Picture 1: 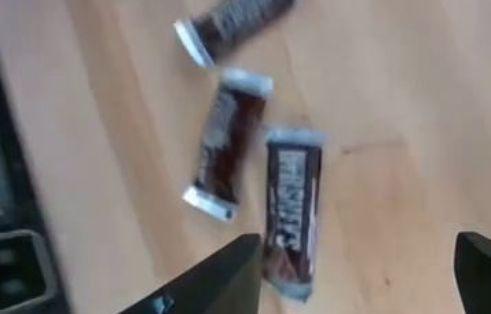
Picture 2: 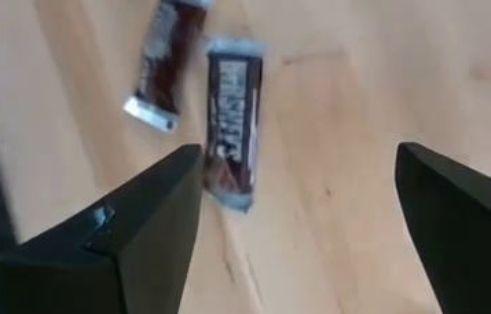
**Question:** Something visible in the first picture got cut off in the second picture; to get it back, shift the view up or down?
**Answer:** up

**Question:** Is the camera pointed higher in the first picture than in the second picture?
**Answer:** yes

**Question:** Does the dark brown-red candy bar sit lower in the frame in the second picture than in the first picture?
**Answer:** no

